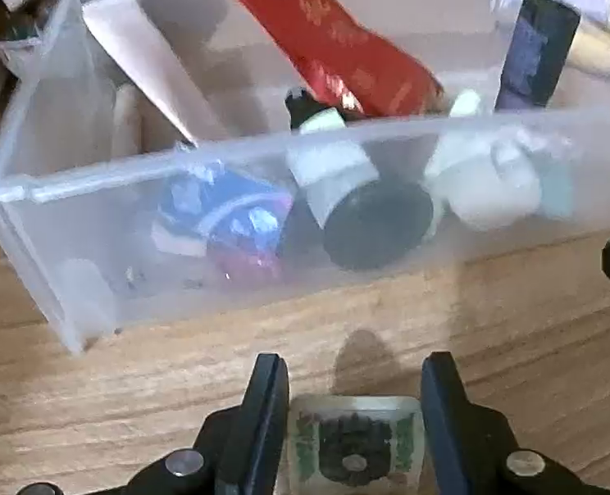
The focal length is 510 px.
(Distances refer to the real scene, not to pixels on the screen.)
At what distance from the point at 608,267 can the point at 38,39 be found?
28.3 cm

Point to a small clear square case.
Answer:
(355,446)

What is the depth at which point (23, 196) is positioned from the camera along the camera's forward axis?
0.379ft

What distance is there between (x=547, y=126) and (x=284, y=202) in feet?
0.290

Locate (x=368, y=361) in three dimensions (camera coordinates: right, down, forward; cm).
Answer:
(2.2, 4.0, 17.3)

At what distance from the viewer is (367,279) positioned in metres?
0.194

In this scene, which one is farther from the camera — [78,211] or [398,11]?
[398,11]

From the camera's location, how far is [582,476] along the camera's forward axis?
0.139 meters

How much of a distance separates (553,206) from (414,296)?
6.9 centimetres

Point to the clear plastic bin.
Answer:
(521, 170)

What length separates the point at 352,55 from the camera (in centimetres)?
22.5

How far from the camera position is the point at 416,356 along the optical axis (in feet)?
0.571

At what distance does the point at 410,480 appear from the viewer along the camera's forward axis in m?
0.128

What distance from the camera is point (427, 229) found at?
0.178 meters

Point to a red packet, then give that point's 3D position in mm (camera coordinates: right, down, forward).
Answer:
[333,30], at (12, -105, 228)

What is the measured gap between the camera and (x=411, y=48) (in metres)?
0.292

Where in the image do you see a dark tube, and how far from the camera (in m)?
[534,59], 0.186 m

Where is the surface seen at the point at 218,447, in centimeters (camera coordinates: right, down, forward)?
(-1.7, 3.7, 8.8)

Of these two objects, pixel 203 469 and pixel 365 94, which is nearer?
pixel 203 469

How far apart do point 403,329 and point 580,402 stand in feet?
0.239

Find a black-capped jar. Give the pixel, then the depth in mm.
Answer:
[370,215], 163 mm

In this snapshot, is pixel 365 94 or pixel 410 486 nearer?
pixel 410 486
